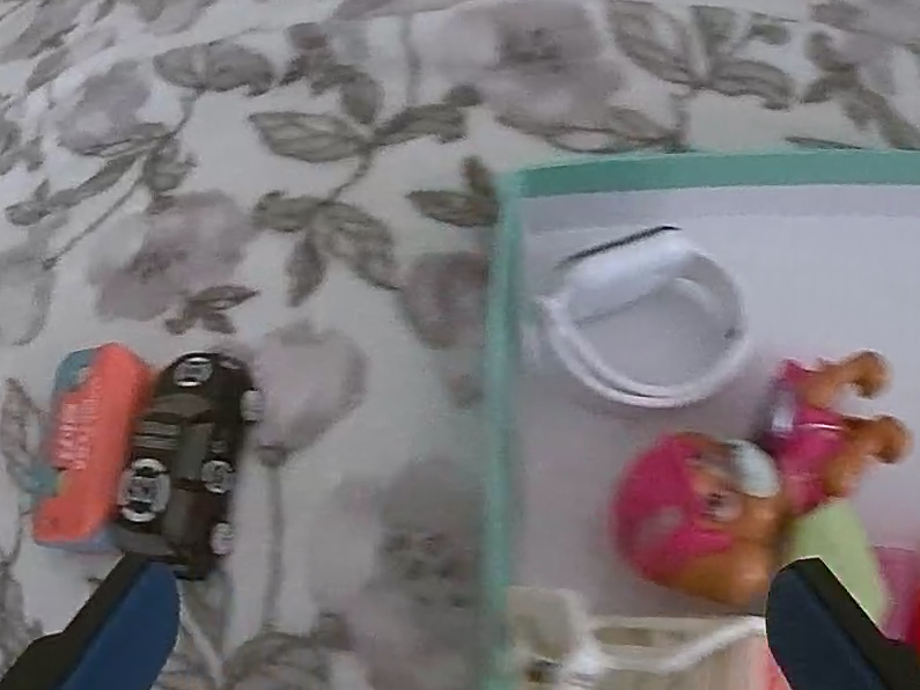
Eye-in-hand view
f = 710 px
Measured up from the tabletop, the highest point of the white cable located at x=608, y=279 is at 3.6 centimeters.
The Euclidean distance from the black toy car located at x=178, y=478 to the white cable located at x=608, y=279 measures 13.2 centimeters.
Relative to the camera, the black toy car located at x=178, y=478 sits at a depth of 19.1 centimeters.
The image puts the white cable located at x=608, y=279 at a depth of 18.0 centimeters.
